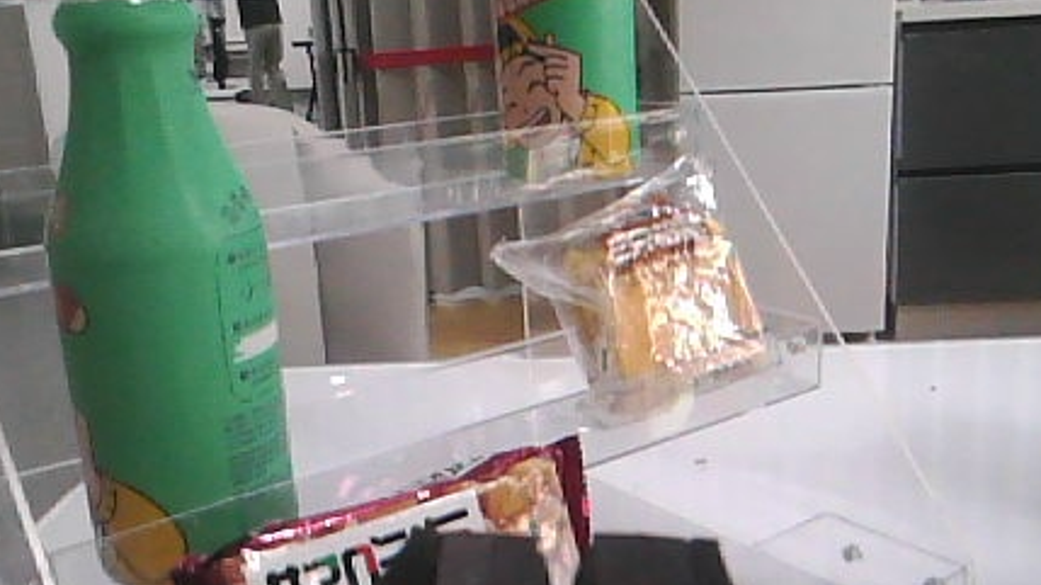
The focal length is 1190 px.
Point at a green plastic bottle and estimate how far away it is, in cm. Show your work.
Position in the image: (156, 239)
Edges: (50, 260), (261, 226)
Apparent span = √((261 − 50)² + (260 − 226)²) = 214 px
True span ≈ 6.2 cm
Depth = focal length × true span / apparent span = 1190 × 6.2 / 214 = 34.5 cm
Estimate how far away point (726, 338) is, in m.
0.518
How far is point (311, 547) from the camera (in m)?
0.356
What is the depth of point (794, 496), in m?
0.672
